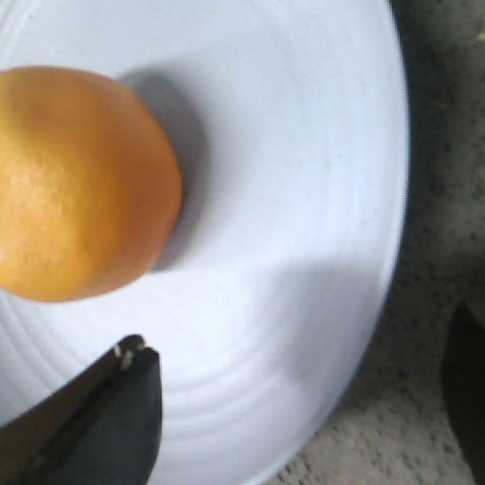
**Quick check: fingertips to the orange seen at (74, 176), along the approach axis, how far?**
3.4 cm

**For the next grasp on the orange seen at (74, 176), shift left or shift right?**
Left

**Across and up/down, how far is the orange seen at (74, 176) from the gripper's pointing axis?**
Left 6.1 cm and up 3.7 cm

